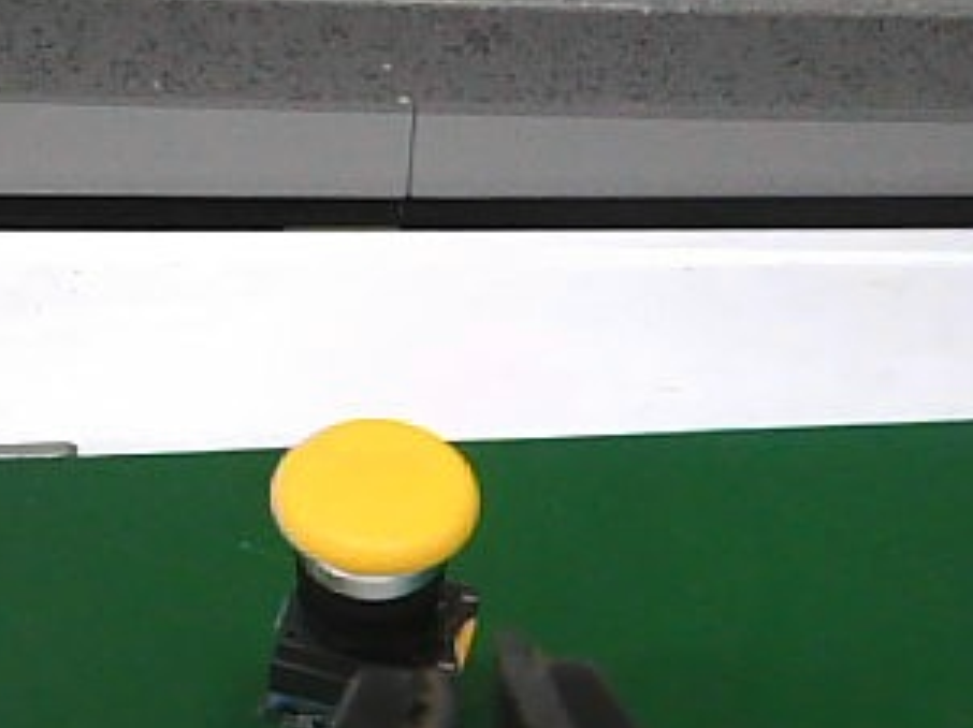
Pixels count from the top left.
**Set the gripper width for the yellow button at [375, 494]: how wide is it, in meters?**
Around 0.038 m.

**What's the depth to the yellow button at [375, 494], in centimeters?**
Around 29.1 cm.

